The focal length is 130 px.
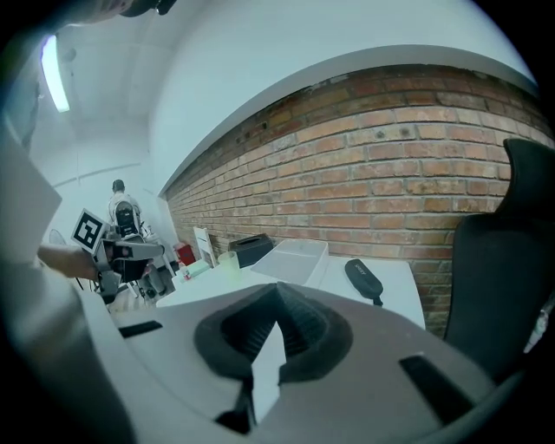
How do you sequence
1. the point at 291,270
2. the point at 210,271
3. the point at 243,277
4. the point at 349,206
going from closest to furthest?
1. the point at 291,270
2. the point at 349,206
3. the point at 243,277
4. the point at 210,271

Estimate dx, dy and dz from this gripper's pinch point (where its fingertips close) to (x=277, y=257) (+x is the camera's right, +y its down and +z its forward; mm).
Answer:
(7, 82, 340)

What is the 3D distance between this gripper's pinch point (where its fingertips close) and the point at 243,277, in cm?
44.2

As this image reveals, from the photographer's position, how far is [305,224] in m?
0.564

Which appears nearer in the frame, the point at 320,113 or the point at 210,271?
the point at 320,113

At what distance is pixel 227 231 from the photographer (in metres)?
0.946

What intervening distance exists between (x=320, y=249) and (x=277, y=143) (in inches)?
18.48

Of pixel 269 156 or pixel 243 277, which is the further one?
pixel 269 156

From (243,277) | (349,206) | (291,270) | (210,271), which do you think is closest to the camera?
(291,270)

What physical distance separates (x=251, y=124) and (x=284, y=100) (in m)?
0.210

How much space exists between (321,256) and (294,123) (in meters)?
0.514

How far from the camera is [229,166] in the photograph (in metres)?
0.738

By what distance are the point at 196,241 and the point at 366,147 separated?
1.814 metres

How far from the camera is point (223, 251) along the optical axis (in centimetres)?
109.5

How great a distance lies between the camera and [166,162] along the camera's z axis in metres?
1.062

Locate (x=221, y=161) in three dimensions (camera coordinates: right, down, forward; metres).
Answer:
(-0.365, -0.374, 0.768)

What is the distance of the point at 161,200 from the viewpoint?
195.5cm

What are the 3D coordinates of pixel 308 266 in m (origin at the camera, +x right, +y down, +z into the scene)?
(0.090, 0.139, 0.367)

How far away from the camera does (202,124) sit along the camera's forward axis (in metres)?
0.558

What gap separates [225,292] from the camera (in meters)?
0.412

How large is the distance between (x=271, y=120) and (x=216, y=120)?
0.262 metres

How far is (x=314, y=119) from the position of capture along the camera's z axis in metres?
0.408

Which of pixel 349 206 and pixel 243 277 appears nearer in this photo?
pixel 349 206

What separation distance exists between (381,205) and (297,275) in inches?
14.13

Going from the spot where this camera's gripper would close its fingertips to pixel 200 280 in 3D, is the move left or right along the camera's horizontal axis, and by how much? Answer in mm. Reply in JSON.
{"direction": "left", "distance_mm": 332}

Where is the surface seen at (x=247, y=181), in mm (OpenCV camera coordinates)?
(-165, -206, 687)

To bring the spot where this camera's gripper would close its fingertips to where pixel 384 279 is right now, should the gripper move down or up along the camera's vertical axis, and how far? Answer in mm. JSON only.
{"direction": "down", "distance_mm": 139}
